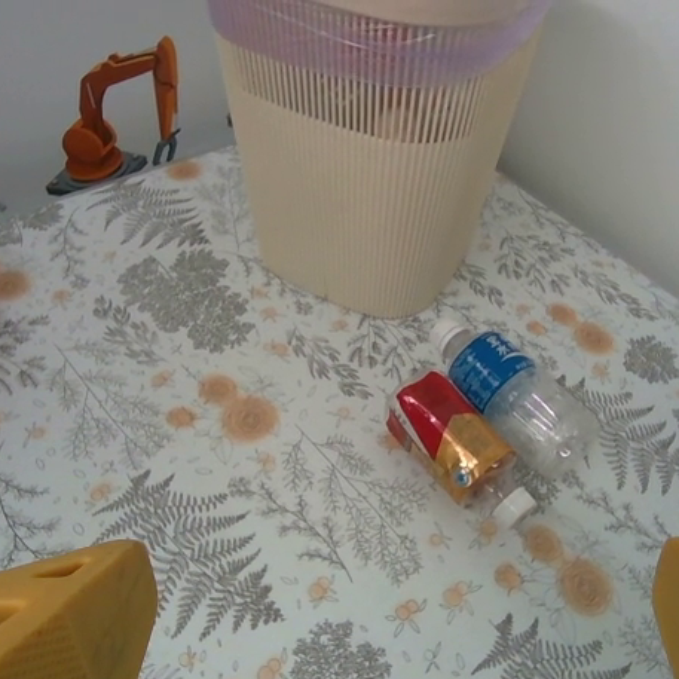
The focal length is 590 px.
Q: How much should the claw move across and up or down to aim at the bin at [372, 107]? Answer in a sentence.
A: The gripper is lined up with the bin once it moves 2.1 cm to the left and 4.7 cm up.
Q: If the gripper were to line up with the blue-labelled bottle, would it shift left or right? Answer in a sentence.
A: The blue-labelled bottle is positioned to the gripper's right.
Q: Find the distance between the blue-labelled bottle and the camera. Answer in a sentence.
A: In this image, the depth of the blue-labelled bottle is roughly 46.4 cm.
